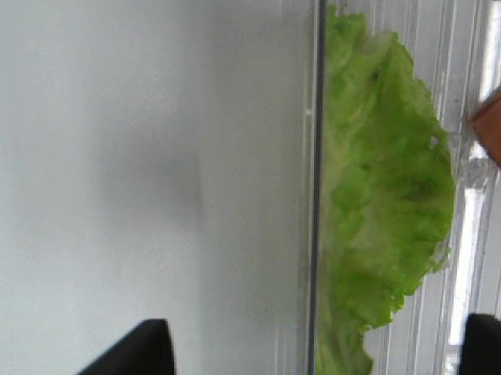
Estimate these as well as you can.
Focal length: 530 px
the lettuce up/down offset (gripper frame) (millimeters)	up 22
the lettuce depth (millimeters)	171
the lettuce left-right offset (millimeters)	right 24
